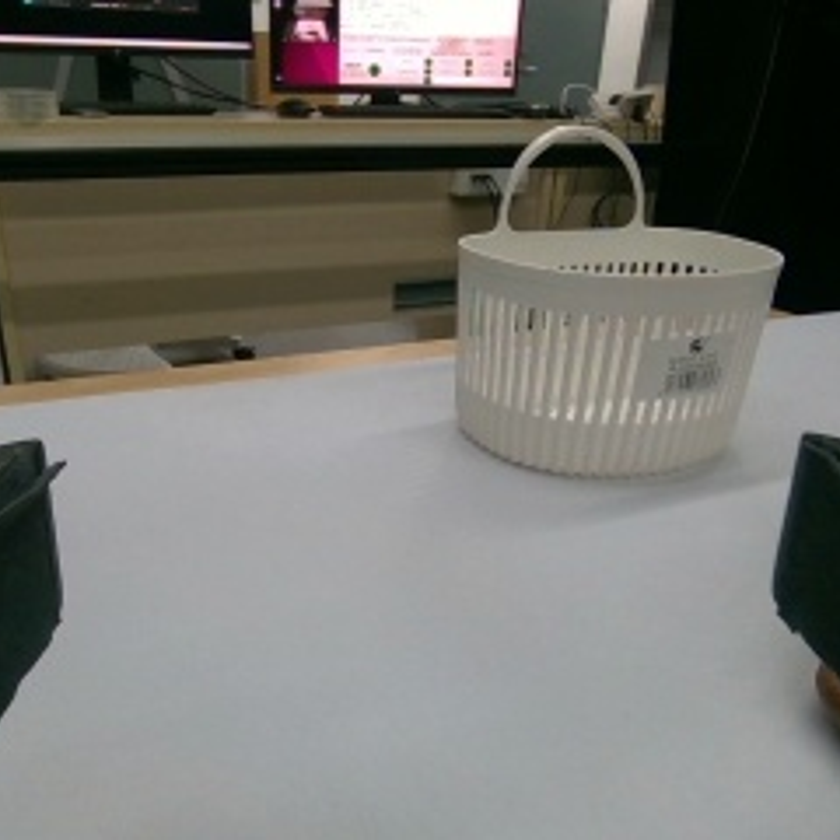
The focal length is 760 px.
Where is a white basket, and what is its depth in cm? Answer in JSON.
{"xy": [610, 316], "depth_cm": 32.9}
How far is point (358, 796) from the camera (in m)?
0.201
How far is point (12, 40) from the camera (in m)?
1.549
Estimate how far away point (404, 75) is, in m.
1.780
